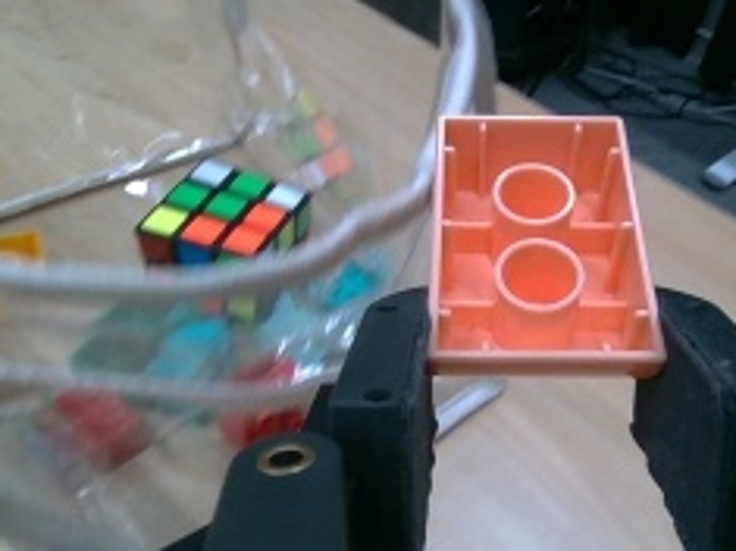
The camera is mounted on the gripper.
Question: Find the distance between the surface at (255, 195) and the surface at (696, 42).
A. 2267 mm B. 22967 mm C. 4905 mm D. 10614 mm
Answer: A

Question: Which one's nearer, the surface at (252, 136) or the surface at (280, 208)?
A. the surface at (252, 136) B. the surface at (280, 208)
Answer: B

Question: What depth would a depth sensor at the camera report for the surface at (706, 233)?
A. 258 mm B. 154 mm C. 432 mm
Answer: C

Question: What's the length of the vector from the surface at (39, 123) to the surface at (252, 136)?
A. 124 mm B. 74 mm
Answer: A

Question: If you stretched a string from the surface at (706, 233) straight to the surface at (280, 208), how long would it be?
A. 287 mm B. 146 mm
Answer: A

Question: What's the range from the camera to the surface at (39, 123)?
A. 453 mm B. 215 mm
Answer: A

Question: what is distance of the surface at (7, 101) to the camera
A. 464 mm B. 1334 mm C. 938 mm D. 660 mm
Answer: A

Question: Estimate the distance between the camera and the surface at (696, 42).
A. 1144 mm B. 327 mm C. 611 mm D. 2142 mm
Answer: D

